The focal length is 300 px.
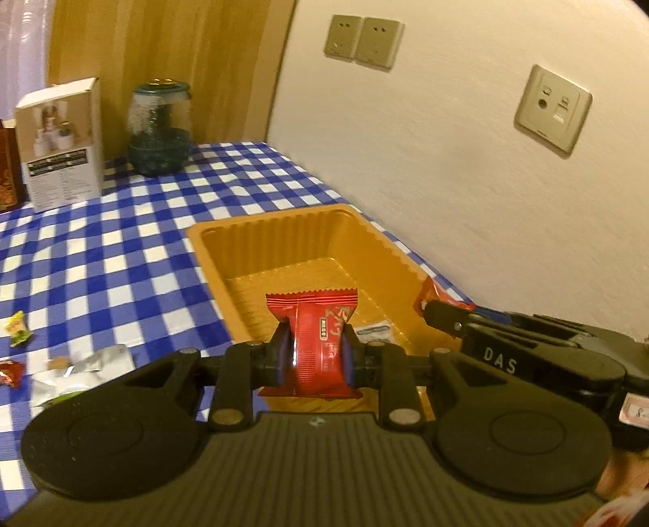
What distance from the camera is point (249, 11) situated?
46.3 cm

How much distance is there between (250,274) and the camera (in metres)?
0.347

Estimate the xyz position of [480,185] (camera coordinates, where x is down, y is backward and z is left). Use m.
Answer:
(-0.095, -0.353, -0.220)

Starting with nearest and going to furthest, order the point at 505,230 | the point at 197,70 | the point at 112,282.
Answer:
1. the point at 112,282
2. the point at 505,230
3. the point at 197,70

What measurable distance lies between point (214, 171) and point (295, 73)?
281 millimetres

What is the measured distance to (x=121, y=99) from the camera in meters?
0.432

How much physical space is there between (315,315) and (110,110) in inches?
22.55

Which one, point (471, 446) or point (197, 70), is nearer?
point (471, 446)

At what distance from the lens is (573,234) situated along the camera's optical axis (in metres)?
0.263

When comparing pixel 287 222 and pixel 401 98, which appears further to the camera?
pixel 401 98

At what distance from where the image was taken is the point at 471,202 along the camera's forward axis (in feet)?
1.217

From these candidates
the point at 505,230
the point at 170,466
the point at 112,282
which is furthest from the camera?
the point at 505,230

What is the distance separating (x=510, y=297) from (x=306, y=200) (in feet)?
1.190

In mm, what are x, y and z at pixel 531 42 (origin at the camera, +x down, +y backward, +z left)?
(-262, -227, -266)

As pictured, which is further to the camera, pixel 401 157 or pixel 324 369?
pixel 401 157

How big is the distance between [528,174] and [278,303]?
0.338 meters

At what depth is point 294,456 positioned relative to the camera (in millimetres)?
48

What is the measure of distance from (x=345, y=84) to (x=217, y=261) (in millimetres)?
393

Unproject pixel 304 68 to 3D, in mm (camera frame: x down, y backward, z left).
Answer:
(-396, -551, 24)

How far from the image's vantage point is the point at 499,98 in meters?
0.293

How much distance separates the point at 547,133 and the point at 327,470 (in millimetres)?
389

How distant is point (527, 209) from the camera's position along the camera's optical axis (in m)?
0.308

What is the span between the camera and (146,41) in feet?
1.268
